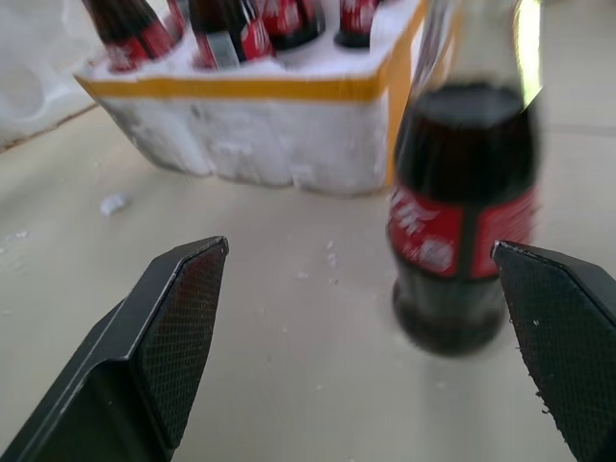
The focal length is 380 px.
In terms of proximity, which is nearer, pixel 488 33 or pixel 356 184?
pixel 488 33

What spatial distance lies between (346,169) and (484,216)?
0.454ft

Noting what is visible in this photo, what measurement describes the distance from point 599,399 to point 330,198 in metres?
0.246

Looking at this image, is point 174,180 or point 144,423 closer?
point 144,423

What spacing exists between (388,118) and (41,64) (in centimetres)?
44.7

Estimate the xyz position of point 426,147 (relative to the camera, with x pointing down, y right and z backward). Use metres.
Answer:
(-0.027, 0.040, -0.124)

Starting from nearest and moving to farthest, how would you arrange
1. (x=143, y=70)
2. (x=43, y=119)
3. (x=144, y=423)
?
(x=144, y=423) < (x=143, y=70) < (x=43, y=119)

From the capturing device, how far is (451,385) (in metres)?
0.191

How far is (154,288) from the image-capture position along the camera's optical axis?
2.66 inches

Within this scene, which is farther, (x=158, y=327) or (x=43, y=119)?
(x=43, y=119)

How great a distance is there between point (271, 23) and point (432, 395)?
0.277 metres

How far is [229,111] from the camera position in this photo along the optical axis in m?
0.252

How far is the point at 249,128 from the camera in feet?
0.846

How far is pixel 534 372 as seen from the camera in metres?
0.082

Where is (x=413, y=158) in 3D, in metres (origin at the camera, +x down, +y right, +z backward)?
(-0.025, 0.038, -0.130)

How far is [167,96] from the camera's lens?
265mm

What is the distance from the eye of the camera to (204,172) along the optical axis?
330 millimetres

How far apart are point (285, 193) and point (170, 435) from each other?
0.261 meters

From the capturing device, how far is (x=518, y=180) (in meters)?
0.120

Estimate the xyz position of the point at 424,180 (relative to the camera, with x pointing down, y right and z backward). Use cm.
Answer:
(-1.7, 4.1, -12.8)

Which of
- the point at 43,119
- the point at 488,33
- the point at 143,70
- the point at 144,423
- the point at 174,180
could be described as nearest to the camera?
the point at 144,423

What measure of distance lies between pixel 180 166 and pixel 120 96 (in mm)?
72

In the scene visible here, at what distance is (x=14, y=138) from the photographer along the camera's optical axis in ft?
1.543
